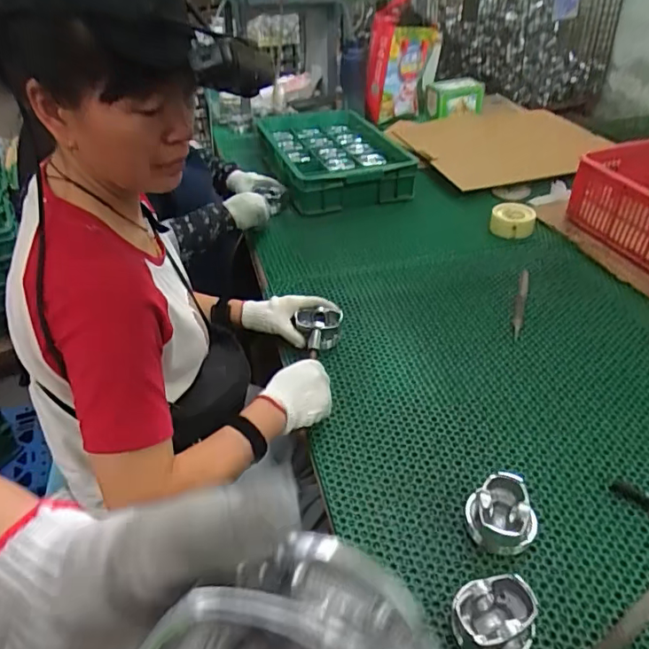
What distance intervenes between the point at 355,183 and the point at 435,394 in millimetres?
634

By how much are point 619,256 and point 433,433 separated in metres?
0.61

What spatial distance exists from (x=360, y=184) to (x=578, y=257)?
0.51 m

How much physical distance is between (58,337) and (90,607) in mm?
454

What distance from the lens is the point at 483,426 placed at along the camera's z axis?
2.531 ft

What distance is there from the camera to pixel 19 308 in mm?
566

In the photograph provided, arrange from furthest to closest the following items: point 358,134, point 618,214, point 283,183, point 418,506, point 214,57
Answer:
point 358,134, point 283,183, point 618,214, point 418,506, point 214,57

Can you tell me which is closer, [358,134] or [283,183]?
[283,183]

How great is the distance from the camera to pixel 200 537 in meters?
0.14

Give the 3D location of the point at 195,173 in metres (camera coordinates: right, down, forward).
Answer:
(-0.302, -0.354, 1.225)

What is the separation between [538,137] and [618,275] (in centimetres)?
72.5

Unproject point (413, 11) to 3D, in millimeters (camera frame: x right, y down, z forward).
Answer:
(282, -991, 1652)

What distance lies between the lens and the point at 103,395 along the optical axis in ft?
1.89

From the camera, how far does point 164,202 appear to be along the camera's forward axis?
112.1 centimetres

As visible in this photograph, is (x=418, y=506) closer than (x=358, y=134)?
Yes

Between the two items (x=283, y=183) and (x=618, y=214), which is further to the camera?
(x=283, y=183)

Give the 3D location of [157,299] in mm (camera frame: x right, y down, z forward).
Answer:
(-180, -27, 563)

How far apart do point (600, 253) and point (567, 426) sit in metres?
0.48

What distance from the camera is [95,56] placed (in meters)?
0.49

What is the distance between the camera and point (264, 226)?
114.3 centimetres

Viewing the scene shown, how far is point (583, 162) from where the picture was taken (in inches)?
44.10

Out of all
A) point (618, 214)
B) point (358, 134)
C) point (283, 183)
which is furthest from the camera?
point (358, 134)

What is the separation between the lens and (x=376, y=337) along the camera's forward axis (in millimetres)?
922
